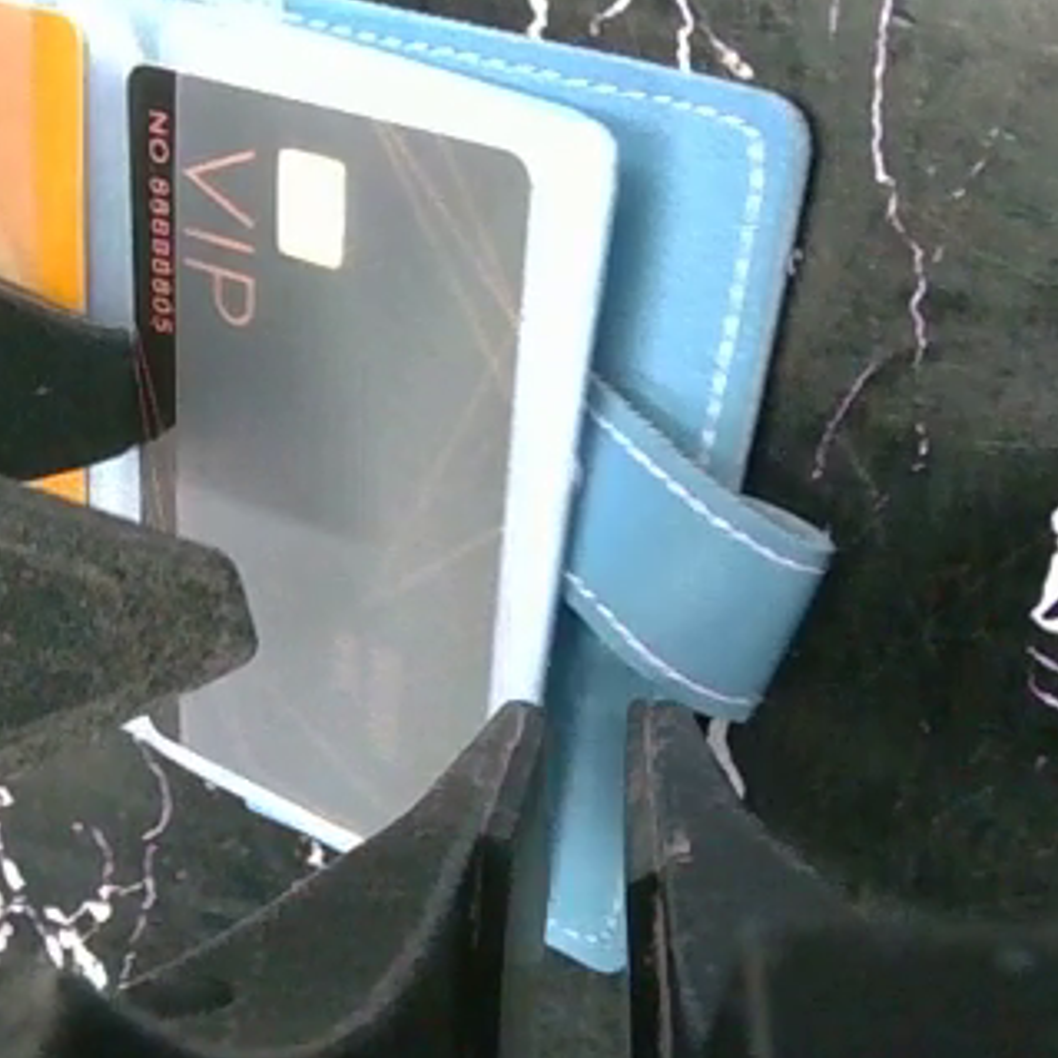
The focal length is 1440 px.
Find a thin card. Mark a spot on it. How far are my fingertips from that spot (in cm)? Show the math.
Where the fingertips would meet: pixel (580, 732), depth ≈ 14.9 cm
Thin card: pixel (326, 217), depth ≈ 15.0 cm
Forward = object depth − fingertip depth = 15.0 − 14.9 = 0.1 cm
Right of the fingertips ≈ -2.6 cm
Down from the fingertips ≈ -5.3 cm
Straight-line distance = √(forward² + right² + down²) = √(0.1² + (-2.6)² + (-5.3)²) = 5.9 cm
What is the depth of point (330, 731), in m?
0.174
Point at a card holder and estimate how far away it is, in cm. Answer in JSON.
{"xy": [698, 565], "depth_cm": 14.6}
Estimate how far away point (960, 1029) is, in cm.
3.3
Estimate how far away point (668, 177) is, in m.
0.143
